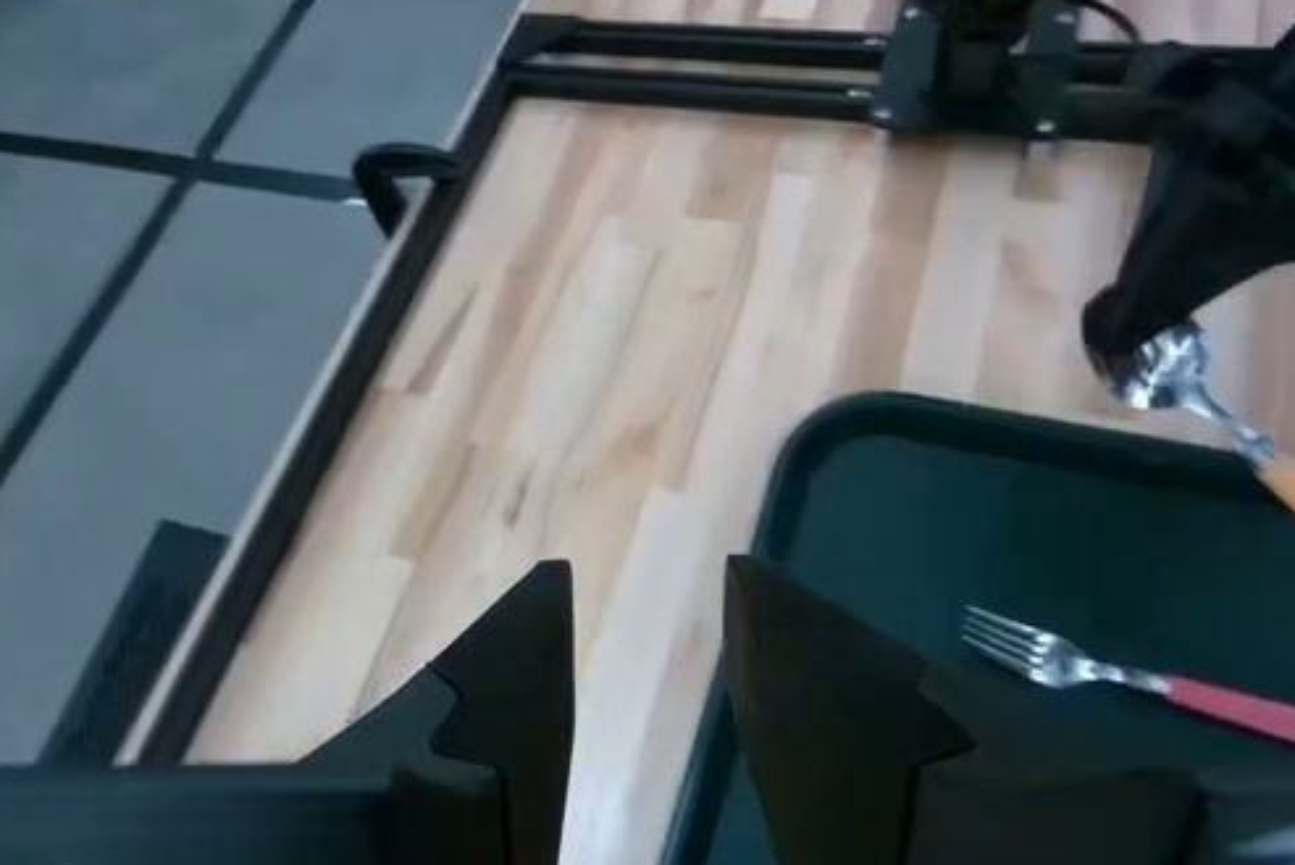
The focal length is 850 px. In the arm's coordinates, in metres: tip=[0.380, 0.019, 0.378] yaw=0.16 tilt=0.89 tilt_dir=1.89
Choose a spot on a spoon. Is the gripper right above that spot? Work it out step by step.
Spoon: at (1157, 364)
Where the gripper would land: (736, 851)
Gap right in the image ≈ 0.195 m
Gap up in the image ≈ 0.168 m
Image right, in the arm's axes = (cos(yaw), sin(yaw)) = (cos(0.16), sin(0.16)) = (0.987, 0.159)
Image up, in the arm's axes = (-sin(yaw), cos(yaw)) = (-0.159, 0.987)
Move = gap right · image right + gap up · image up = 0.195 · (0.987, 0.159) + 0.168 · (-0.159, 0.987) = (0.166, 0.197) m
New position = tip + move = (0.380, 0.019) + (0.166, 0.197) = (0.546, 0.216) m
Distance to move = √(0.166² + 0.197²) = 0.258 m
Lined up (within 0.02 m)? 0.258 ≥ 0.02, so no
